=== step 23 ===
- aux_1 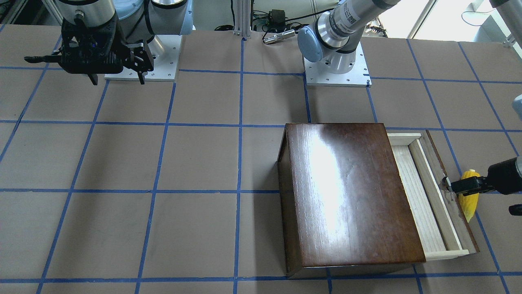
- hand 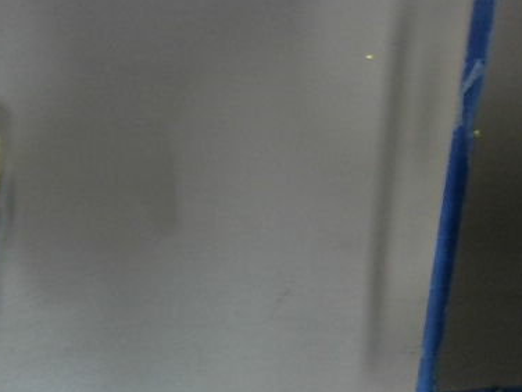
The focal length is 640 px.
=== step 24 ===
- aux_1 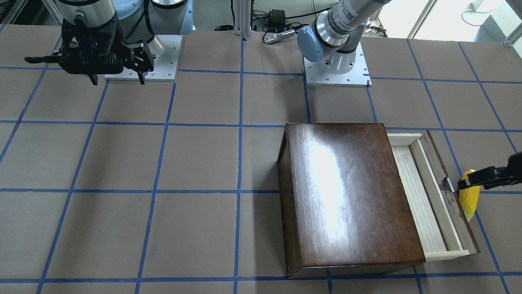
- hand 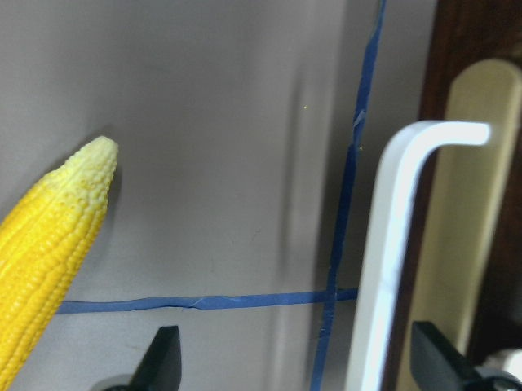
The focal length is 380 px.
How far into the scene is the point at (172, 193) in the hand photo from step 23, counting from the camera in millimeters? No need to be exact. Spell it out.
two hundred thirty-three millimetres

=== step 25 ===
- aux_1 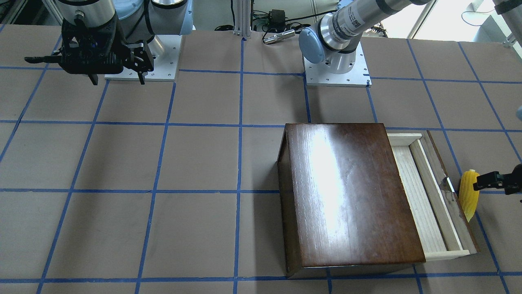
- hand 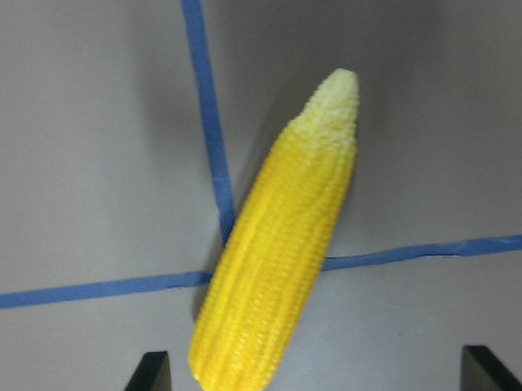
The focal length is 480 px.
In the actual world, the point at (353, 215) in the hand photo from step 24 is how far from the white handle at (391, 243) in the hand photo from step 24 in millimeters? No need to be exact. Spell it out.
one hundred seventy-two millimetres

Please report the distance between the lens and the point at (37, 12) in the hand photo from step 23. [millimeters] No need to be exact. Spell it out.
two hundred eleven millimetres

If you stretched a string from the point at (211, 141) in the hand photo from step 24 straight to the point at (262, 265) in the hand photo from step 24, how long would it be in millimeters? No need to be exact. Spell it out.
one hundred one millimetres

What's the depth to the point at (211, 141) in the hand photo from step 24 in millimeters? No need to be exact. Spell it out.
two hundred fifty-five millimetres

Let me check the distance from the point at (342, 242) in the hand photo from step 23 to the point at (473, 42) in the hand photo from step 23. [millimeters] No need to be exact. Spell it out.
ninety-four millimetres

